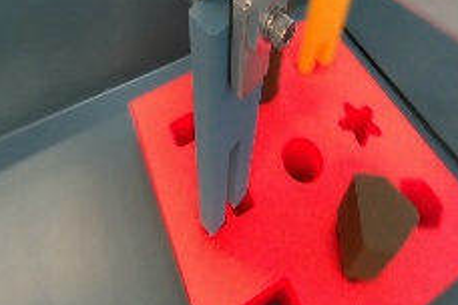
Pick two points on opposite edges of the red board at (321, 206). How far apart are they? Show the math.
True size ≈ 23.4 cm
Opposite edges: (174, 253), (444, 168)
Size in the image = √((444 − 174)² + (253 − 168)²) = 283 px
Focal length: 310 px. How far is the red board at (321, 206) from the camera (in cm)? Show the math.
Depth = focal length × true size ÷ size in the image = 310 × 23.4 ÷ 283 = 25.6 cm
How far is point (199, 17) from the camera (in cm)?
13.0
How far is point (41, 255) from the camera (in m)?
0.28
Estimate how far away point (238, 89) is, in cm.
14.8
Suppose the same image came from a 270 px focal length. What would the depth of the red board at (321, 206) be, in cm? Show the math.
Depth = focal length × true size ÷ size in the image = 270 × 23.4 ÷ 283 = 22.3 cm
